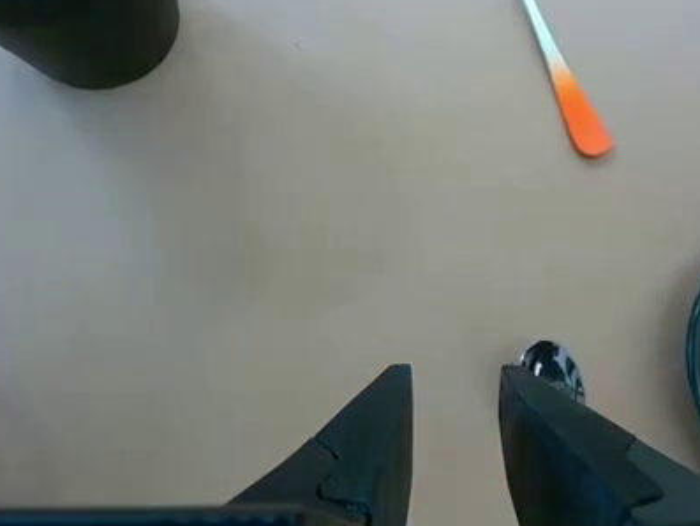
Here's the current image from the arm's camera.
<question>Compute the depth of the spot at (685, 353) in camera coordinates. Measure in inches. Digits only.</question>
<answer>11.2</answer>
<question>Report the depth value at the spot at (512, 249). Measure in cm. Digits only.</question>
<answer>30.9</answer>
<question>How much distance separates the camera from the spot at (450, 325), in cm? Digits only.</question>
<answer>30.1</answer>
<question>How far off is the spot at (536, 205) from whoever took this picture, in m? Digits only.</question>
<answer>0.313</answer>
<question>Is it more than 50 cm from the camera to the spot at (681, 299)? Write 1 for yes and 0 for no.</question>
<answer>0</answer>
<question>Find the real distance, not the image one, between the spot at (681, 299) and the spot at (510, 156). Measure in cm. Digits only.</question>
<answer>12.5</answer>
